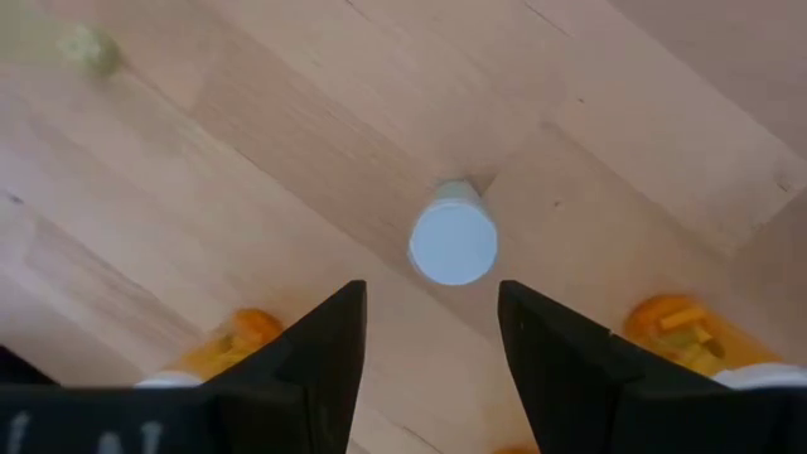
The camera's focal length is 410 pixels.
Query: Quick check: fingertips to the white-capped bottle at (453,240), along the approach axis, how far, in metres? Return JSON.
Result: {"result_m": 0.013}
